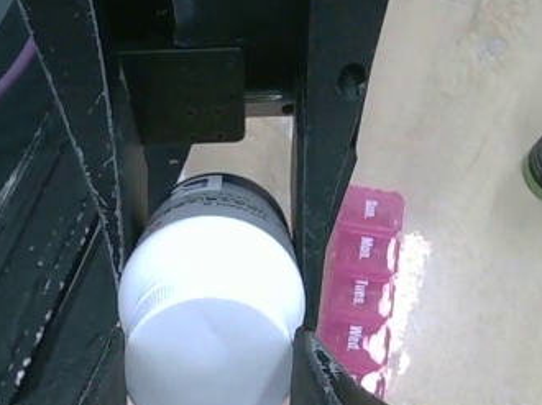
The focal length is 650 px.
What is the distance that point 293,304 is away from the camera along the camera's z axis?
16.4 cm

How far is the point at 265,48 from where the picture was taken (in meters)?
0.21

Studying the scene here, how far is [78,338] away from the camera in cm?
38.6

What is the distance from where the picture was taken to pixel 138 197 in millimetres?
215

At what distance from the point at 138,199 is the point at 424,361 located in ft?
0.81

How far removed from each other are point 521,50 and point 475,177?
0.376ft

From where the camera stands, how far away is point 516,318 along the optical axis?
1.340ft

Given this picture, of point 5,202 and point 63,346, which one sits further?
point 5,202

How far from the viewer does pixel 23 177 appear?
16.67 inches

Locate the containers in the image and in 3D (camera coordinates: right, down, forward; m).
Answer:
(365,284), at (0.056, 0.050, 0.390)

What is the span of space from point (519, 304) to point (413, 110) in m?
0.15

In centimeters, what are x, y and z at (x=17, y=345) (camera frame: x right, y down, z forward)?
(-15.5, 8.7, 37.7)

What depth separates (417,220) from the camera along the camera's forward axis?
434 millimetres

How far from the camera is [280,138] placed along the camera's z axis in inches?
17.89

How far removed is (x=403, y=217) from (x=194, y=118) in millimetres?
210

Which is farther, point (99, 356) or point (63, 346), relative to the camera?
point (63, 346)

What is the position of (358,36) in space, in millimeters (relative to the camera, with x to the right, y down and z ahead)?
(23, -44, 180)

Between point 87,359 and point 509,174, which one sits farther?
point 509,174
